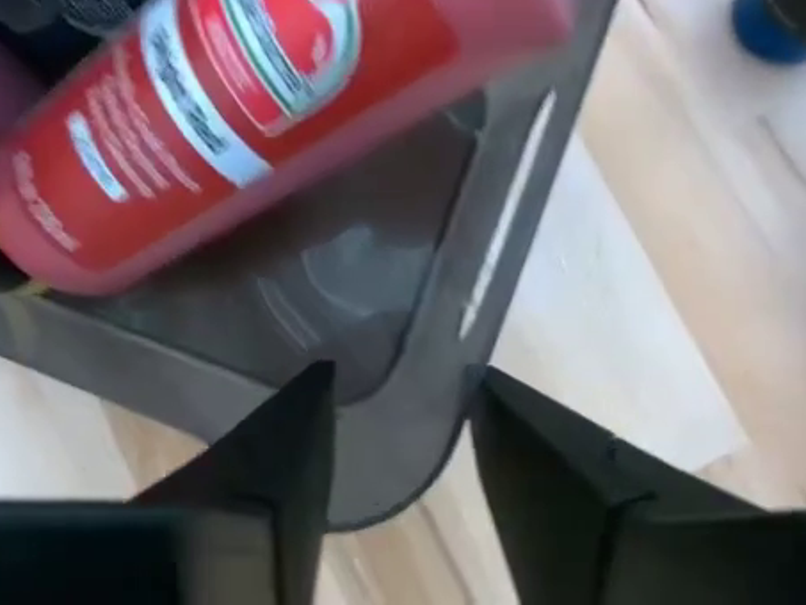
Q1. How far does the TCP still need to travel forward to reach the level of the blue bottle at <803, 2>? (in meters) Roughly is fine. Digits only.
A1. 0.08

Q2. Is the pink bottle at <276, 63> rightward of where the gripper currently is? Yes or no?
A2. no

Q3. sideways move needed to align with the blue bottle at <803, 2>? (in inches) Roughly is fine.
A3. right: 4

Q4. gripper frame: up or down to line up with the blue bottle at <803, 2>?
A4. up

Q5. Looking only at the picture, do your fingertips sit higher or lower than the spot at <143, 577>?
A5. higher

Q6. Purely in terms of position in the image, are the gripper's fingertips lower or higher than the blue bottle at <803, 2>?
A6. lower

